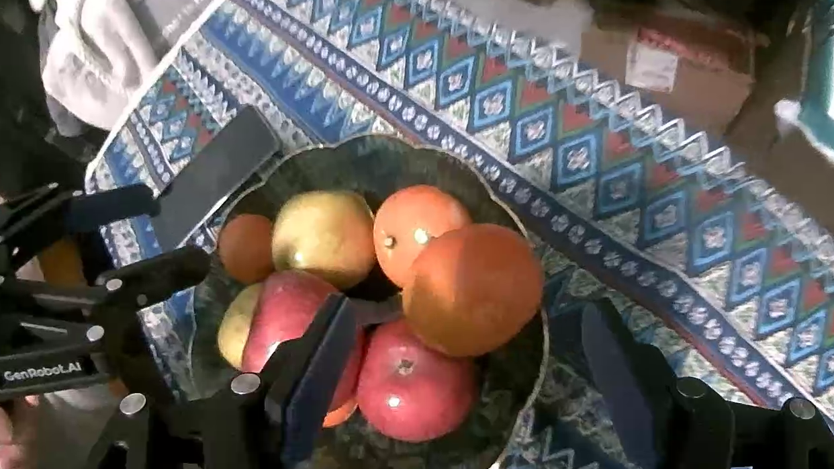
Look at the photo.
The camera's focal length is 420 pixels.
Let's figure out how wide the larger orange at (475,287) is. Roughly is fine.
About 6 cm.
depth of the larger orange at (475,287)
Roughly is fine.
About 16 cm.
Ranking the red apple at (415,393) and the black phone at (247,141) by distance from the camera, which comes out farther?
The black phone.
